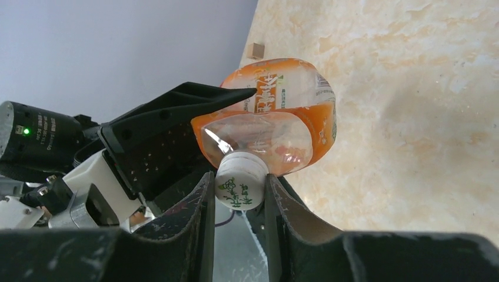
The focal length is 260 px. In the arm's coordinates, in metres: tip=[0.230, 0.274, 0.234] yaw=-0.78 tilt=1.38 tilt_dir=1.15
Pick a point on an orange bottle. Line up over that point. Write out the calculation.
Orange bottle: pixel (269, 135)
Going straight down, the gripper lands at: (440, 195)
Gap right in the picture ≈ -0.009 m
Gap up in the picture ≈ 0.033 m
Picture right, in the arm's axes = (cos(yaw), sin(yaw)) = (cos(-0.78), sin(-0.78)) = (0.711, -0.703)
Picture up, in the arm's axes = (-sin(yaw), cos(yaw)) = (0.703, 0.711)
Move = gap right · picture right + gap up · picture up = -0.009 · (0.711, -0.703) + 0.033 · (0.703, 0.711) = (0.017, 0.030) m
Goal = tip + move = (0.230, 0.274) + (0.017, 0.030) = (0.247, 0.304) m
Length of the move = √(0.017² + 0.030²) = 0.034 m
Lined up already (within 0.02 m)? 0.034 ≥ 0.02, so no
